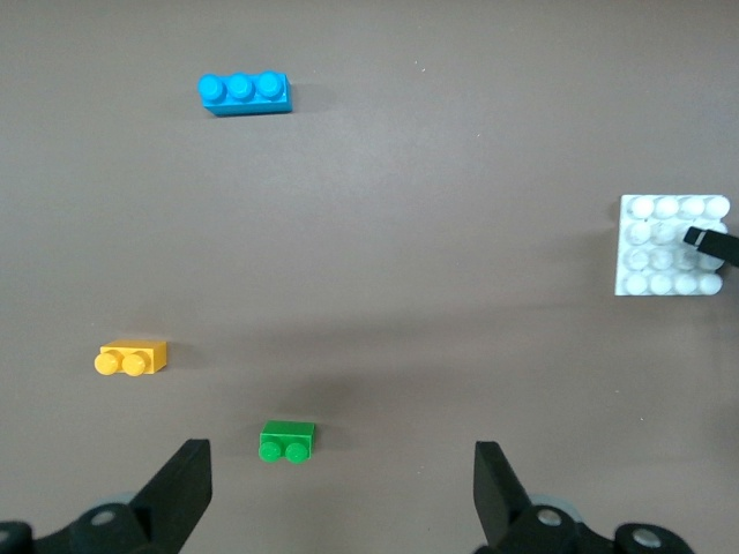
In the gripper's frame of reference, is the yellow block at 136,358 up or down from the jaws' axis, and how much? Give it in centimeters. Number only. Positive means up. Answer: -5.7
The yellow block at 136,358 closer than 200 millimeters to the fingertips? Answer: no
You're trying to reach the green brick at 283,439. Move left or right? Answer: left
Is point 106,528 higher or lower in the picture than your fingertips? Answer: lower
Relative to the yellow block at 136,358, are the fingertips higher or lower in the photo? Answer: lower
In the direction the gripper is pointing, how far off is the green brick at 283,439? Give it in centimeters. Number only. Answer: 36.7
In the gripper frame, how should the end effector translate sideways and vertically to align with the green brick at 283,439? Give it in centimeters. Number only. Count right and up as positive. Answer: [-10.0, -16.2]
